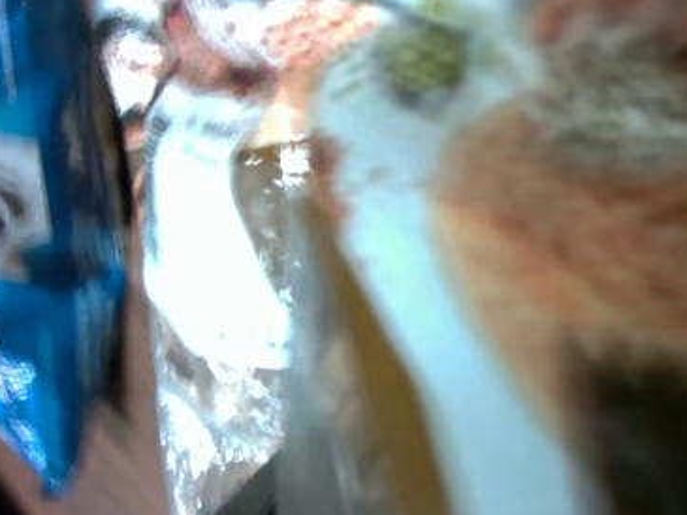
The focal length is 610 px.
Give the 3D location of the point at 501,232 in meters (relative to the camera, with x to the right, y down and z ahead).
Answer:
(0.022, -0.004, 0.082)

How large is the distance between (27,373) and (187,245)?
0.278 ft

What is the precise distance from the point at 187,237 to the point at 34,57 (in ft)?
0.14

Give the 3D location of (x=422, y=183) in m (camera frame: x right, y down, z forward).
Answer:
(0.012, -0.011, 0.089)

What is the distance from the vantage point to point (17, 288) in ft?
0.55

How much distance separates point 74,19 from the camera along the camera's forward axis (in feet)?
0.40

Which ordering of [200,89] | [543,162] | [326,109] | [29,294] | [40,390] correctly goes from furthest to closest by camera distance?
[40,390] > [29,294] > [200,89] > [326,109] > [543,162]

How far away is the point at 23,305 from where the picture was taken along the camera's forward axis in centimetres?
17.4

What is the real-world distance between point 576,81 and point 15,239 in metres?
0.13

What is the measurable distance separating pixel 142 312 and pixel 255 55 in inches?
4.10

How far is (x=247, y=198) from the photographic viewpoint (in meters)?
0.12

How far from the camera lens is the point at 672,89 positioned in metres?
0.07

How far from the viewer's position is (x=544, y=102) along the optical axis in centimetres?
7.5

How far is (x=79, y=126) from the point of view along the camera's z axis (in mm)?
137

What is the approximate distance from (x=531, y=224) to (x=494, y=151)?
0.037ft

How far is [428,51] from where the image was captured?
85 millimetres

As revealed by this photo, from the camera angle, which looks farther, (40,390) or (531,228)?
(40,390)

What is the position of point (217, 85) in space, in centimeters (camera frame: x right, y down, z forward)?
(-2.3, -3.2, 11.7)

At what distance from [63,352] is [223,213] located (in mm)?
91

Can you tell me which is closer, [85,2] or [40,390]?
[85,2]

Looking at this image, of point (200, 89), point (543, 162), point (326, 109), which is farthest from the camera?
point (200, 89)

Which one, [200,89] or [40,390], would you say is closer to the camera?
[200,89]

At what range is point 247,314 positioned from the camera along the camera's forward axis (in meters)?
0.14
